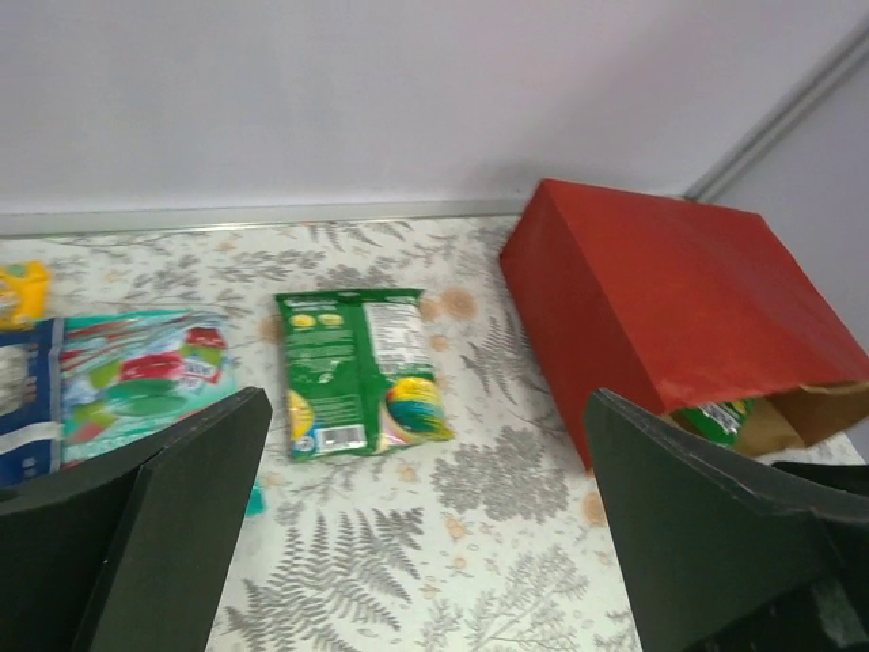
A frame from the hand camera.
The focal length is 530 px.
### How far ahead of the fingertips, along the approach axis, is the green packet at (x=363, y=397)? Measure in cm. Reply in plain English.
In the pointing direction, the distance still to close between the jaws and the green packet at (x=363, y=397) is 15.6 cm.

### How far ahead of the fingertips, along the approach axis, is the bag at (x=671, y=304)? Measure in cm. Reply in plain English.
In the pointing direction, the distance still to close between the jaws and the bag at (x=671, y=304) is 22.9 cm.

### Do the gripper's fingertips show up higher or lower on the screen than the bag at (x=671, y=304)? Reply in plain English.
In the frame, the gripper's fingertips appear lower than the bag at (x=671, y=304).

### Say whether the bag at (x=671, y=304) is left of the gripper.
No.

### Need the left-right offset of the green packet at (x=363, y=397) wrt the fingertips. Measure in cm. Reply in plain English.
The arm's lateral step to align the jaws with the green packet at (x=363, y=397) is 5.7 cm left.

